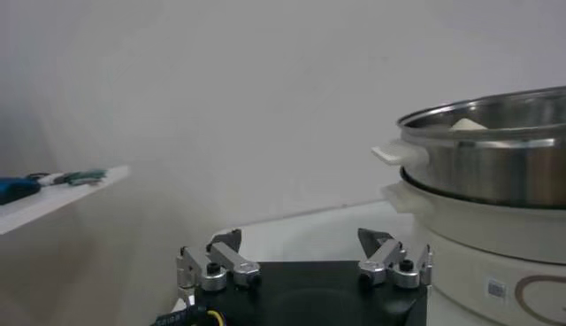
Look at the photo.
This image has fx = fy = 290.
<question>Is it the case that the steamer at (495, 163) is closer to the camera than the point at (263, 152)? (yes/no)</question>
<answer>Yes.</answer>
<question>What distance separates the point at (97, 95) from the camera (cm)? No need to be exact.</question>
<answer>64 centimetres.</answer>
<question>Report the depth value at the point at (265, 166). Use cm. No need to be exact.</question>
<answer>68 centimetres.</answer>
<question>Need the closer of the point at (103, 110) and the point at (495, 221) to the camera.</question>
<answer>The point at (495, 221).</answer>
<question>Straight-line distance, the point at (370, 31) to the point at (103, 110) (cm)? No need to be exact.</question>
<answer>61 centimetres.</answer>
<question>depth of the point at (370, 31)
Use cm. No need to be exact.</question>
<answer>61 centimetres.</answer>
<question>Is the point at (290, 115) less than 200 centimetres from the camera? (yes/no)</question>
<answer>Yes.</answer>
